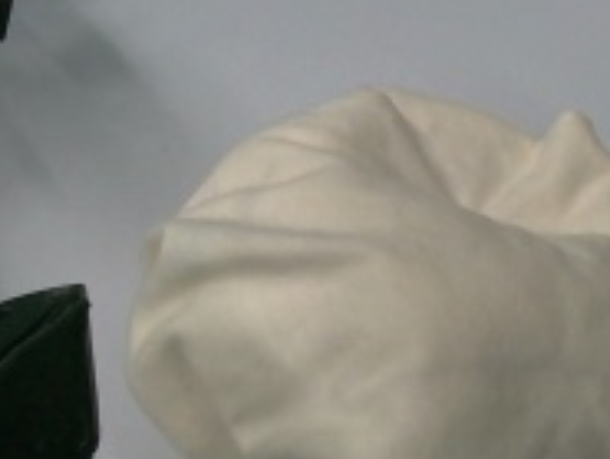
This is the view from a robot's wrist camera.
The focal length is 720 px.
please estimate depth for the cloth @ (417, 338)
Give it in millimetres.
119 millimetres
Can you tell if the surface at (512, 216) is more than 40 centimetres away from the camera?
no
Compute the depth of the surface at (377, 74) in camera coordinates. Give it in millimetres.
259 millimetres
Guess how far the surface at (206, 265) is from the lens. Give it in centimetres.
14.0 centimetres
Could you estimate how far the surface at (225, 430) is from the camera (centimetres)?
14.7 centimetres
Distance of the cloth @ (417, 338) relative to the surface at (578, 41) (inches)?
6.8 inches
